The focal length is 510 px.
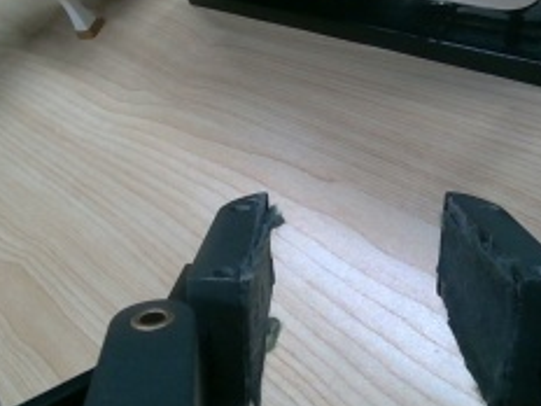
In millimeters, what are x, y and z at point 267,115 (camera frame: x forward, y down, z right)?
(267, -46, -1)

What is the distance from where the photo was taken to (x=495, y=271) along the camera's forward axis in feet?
0.25

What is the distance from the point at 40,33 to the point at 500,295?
1.416ft

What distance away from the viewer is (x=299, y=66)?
10.99 inches

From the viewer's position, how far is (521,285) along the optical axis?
0.07 meters

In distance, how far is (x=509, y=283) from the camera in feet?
0.23

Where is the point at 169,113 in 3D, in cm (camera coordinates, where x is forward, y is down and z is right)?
(30.0, -5.2, -5.8)

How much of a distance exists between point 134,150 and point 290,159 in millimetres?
99

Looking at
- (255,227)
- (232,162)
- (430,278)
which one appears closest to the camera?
(255,227)

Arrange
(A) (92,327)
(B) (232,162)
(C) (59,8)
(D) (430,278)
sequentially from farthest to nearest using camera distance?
1. (C) (59,8)
2. (B) (232,162)
3. (A) (92,327)
4. (D) (430,278)

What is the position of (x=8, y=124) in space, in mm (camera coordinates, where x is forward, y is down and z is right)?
(361, -53, -177)

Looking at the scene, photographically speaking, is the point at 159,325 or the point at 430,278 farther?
the point at 430,278

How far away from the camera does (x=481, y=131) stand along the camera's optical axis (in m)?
0.21

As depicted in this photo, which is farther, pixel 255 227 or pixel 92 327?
pixel 92 327

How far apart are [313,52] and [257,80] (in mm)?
35

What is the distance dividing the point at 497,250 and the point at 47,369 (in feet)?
0.71

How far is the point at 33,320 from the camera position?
0.830 feet

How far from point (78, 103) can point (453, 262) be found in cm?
30.3

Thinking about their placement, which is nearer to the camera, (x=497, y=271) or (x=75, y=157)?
(x=497, y=271)

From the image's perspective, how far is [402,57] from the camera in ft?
0.83

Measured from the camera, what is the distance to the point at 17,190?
316 millimetres

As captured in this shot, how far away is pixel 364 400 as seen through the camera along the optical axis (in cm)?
17.2

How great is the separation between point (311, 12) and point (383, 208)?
134 millimetres
